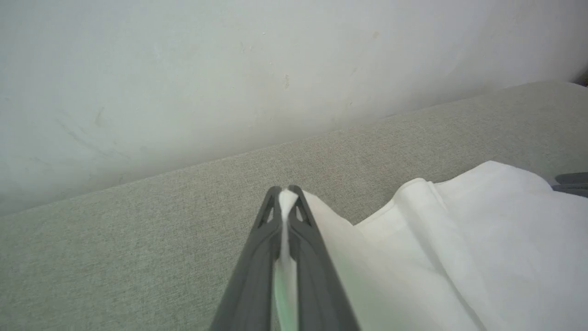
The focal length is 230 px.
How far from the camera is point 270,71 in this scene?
27.3 centimetres

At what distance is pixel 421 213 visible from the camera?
0.622ft

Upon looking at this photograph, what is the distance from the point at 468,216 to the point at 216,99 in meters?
0.29

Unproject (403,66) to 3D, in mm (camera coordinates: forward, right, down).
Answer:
(328, 161, -136)

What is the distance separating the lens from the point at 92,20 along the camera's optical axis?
0.599ft

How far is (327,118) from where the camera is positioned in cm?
37.0

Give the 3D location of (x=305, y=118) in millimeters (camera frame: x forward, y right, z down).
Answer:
(354, 19, -64)

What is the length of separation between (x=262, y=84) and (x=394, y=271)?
9.50 inches

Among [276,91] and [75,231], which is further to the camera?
[276,91]

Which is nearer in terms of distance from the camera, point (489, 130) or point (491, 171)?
point (491, 171)

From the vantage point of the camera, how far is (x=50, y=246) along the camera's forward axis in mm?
163

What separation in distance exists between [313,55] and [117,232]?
264 mm

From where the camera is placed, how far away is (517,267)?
0.548ft

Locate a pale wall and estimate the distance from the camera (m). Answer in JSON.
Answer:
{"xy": [183, 69], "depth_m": 0.240}

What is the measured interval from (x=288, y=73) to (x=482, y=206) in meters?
0.25

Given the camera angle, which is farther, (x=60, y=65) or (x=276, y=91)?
(x=276, y=91)

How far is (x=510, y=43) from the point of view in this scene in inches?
14.38

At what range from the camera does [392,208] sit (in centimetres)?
19.9
